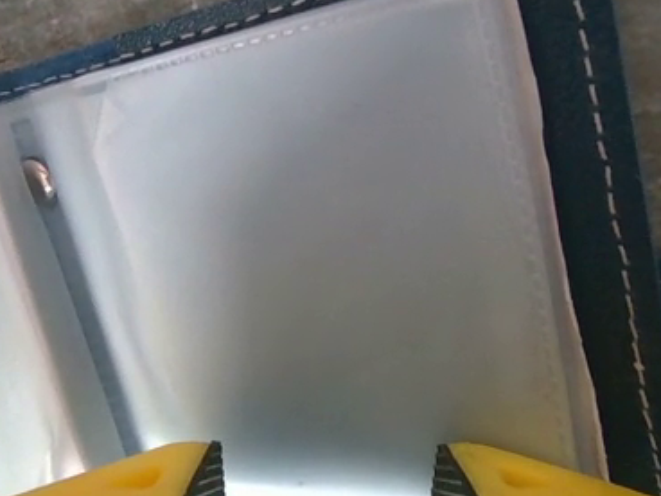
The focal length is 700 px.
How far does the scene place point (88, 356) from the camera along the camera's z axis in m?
0.10

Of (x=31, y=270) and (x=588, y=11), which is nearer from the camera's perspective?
(x=588, y=11)

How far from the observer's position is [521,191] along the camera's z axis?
0.08 m

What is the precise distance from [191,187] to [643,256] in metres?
0.06

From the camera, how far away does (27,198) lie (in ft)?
0.32

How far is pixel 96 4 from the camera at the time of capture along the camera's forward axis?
0.09 metres

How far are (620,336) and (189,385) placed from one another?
57mm

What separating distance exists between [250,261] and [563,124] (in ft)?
0.14

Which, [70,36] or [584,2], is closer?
[584,2]

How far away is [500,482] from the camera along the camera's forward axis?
7.8cm

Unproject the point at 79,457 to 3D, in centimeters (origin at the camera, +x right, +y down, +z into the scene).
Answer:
(-3.7, 3.1, 10.5)

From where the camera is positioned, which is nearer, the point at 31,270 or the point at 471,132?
the point at 471,132

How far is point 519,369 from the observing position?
8.4cm

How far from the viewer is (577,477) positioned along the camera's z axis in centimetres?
7.8

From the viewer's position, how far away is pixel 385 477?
0.10m

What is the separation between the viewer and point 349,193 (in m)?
0.08

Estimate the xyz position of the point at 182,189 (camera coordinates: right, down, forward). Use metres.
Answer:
(-0.019, -0.008, 0.090)

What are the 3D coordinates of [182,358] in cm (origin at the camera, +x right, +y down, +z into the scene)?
(-2.1, 1.5, 9.8)

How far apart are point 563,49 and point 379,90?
2.0 cm

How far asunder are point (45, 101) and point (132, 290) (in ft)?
0.09

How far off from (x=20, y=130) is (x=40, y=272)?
0.02 meters
